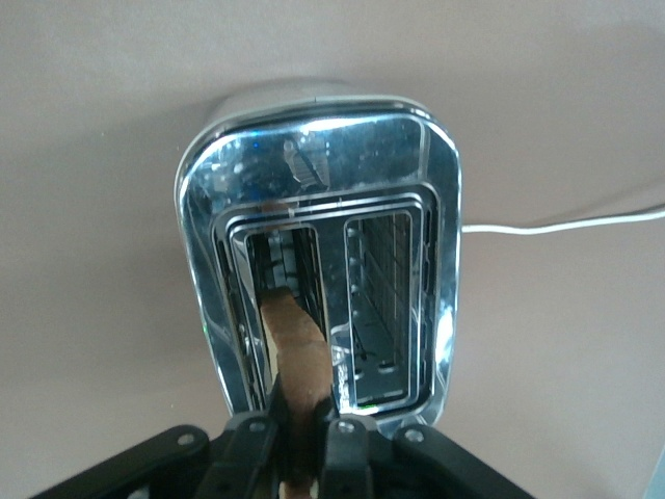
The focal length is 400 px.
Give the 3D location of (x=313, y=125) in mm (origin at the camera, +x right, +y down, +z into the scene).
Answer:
(-10, -60, 191)

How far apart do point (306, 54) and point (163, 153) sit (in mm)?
150

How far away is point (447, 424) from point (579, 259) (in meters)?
0.290

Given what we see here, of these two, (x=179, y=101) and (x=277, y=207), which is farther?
(x=179, y=101)

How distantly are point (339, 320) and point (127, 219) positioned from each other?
241mm

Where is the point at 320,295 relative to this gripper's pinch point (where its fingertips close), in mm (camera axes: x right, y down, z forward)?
(2, -34, 70)

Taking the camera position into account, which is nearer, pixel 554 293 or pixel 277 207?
pixel 277 207

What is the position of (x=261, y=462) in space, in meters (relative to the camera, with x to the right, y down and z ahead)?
(-0.019, 0.053, 0.100)

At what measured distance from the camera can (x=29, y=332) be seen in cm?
39.3

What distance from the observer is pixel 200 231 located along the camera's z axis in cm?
20.1

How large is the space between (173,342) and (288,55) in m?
0.310

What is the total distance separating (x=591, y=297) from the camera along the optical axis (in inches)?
20.73

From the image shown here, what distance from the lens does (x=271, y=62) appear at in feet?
1.106

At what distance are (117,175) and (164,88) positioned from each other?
0.086 m

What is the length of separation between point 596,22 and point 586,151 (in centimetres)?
12.4

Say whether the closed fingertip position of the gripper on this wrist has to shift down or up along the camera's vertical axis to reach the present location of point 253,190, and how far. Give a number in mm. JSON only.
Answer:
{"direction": "up", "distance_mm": 89}

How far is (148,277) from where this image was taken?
1.292 ft

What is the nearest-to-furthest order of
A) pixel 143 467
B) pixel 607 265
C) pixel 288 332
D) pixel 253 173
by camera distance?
pixel 143 467
pixel 288 332
pixel 253 173
pixel 607 265

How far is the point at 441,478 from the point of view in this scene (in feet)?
0.313

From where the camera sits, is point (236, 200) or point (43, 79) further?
point (43, 79)

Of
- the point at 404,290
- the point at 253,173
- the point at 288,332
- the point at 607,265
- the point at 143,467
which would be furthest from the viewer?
the point at 607,265

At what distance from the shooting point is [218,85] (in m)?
0.336

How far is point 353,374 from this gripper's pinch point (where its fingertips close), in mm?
112

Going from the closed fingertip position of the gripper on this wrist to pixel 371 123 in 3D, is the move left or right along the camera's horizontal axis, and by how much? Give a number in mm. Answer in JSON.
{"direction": "right", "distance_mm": 28}

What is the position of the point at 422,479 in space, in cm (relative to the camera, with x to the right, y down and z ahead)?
(2.2, 5.8, 10.1)

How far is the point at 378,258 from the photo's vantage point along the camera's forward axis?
0.305m

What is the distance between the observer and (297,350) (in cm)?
15.1
